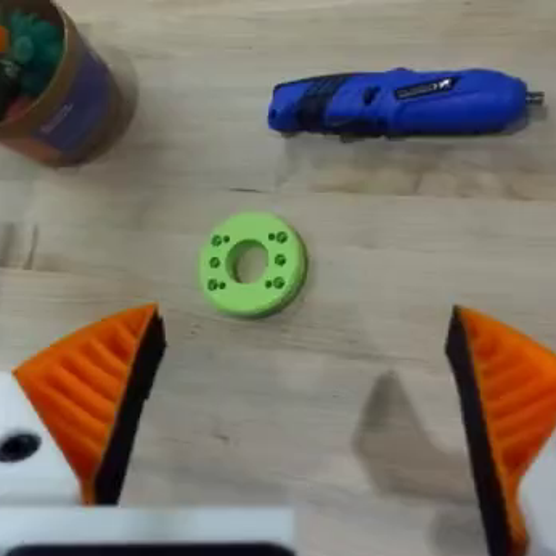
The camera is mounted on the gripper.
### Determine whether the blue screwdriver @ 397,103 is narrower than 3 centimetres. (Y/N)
N.

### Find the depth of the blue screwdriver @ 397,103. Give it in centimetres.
45.7 centimetres.

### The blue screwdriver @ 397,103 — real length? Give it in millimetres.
216 millimetres.

